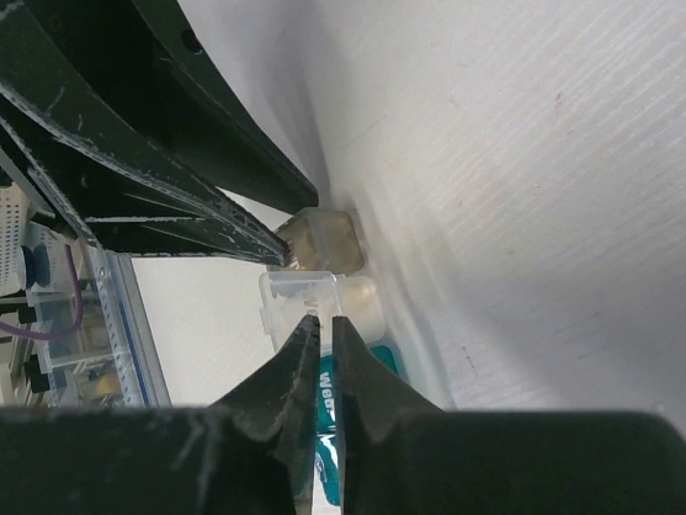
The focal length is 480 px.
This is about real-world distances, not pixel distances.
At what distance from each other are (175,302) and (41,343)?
0.618 metres

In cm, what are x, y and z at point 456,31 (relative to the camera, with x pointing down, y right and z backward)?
(-7.4, 3.7, -16.0)

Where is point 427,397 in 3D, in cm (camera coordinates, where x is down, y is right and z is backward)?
(5.2, 3.2, -17.8)

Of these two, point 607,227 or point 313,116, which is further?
point 313,116

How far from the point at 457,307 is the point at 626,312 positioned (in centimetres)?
5.3

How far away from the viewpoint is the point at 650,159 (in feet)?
0.397

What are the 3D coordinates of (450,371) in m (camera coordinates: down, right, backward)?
(0.041, 0.038, -0.170)

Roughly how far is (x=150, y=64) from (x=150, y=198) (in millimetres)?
49

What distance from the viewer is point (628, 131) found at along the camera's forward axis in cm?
12.4

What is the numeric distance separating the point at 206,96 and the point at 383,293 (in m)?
0.101

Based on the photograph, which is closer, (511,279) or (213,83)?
(511,279)

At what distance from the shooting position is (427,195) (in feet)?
0.565

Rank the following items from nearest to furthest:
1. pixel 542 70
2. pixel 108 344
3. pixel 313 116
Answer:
pixel 542 70 → pixel 313 116 → pixel 108 344

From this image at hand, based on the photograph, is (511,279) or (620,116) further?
(511,279)

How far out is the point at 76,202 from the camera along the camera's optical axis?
173mm

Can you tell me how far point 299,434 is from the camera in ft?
0.258

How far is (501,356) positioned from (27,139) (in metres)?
0.165

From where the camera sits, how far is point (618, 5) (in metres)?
0.124

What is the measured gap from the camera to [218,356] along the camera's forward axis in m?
0.301

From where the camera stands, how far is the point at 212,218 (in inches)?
7.06

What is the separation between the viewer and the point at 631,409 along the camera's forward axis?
0.128 metres

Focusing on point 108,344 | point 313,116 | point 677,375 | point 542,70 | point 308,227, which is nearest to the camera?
point 677,375

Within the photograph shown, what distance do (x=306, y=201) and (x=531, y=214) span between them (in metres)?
0.093
